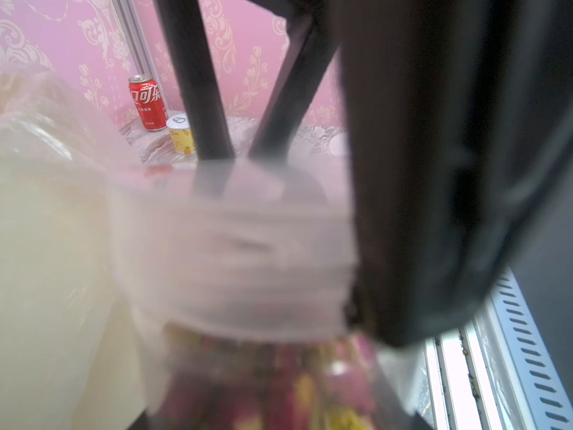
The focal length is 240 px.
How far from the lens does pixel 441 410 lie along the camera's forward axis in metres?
0.252

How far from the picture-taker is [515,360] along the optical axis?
0.281 m

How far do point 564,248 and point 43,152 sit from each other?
59.8 cm

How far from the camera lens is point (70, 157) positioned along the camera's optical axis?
0.312 ft

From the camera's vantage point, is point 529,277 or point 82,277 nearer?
point 82,277

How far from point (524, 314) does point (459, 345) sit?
4.04 inches

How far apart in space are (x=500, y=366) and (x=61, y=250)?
40.4cm

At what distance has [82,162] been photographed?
3.91 inches

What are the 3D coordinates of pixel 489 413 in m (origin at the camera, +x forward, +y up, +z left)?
(0.251, -0.186, -0.203)

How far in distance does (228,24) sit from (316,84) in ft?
2.241

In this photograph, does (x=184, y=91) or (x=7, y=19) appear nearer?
(x=184, y=91)

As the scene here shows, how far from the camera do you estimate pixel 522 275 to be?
1.155 feet

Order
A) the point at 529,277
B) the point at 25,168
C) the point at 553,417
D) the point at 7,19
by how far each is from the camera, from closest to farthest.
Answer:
the point at 25,168, the point at 553,417, the point at 529,277, the point at 7,19

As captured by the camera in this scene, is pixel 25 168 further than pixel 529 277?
No

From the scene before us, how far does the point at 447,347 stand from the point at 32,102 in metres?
0.400

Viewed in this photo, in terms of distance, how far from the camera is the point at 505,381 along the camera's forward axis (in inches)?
10.56

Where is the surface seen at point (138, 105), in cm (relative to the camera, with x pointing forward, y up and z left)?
(58.1, 25.3, 36.8)

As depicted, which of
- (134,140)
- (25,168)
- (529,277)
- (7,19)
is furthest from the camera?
(134,140)

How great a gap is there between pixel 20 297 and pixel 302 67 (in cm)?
12.6

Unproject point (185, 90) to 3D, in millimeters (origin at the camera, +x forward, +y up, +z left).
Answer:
(62, 31, 27)

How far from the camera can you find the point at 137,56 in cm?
67.8

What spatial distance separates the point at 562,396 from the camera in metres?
0.259

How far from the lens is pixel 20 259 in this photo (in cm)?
8.6
